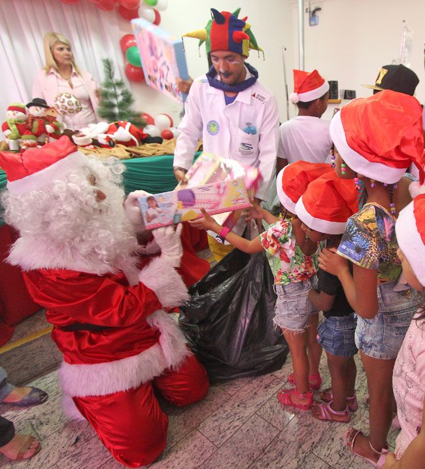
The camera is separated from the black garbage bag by 7 ft.
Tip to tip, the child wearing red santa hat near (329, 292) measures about 3 ft.
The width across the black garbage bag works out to 2 ft.
